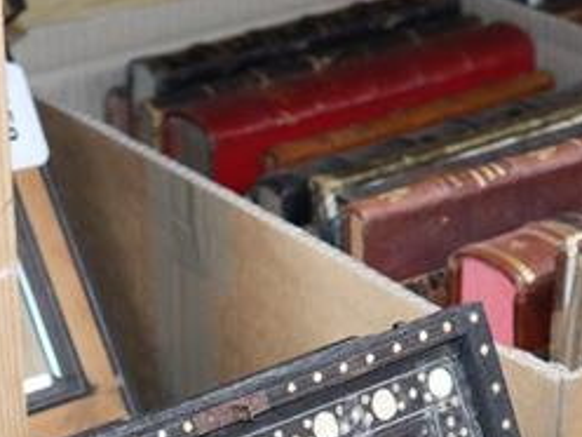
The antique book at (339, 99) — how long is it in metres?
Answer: Around 0.19 m long.
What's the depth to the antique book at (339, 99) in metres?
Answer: 1.63 m.
